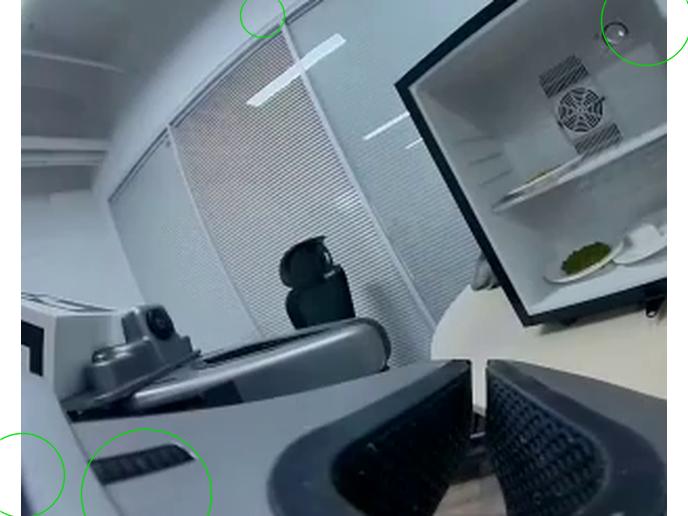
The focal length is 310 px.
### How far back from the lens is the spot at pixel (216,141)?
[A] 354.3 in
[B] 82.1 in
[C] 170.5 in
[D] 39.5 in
B

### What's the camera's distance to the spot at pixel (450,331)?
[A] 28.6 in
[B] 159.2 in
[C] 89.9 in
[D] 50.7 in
A

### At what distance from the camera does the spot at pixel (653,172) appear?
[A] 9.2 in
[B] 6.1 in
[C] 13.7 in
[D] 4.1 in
C

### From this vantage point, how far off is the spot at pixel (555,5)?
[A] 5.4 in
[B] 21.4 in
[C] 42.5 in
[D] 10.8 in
D

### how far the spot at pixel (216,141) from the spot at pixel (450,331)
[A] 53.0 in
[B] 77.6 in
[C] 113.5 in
B

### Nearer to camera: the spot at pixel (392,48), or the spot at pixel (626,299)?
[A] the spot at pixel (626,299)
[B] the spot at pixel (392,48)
A

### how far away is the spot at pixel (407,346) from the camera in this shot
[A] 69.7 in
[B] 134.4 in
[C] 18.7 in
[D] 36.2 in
A

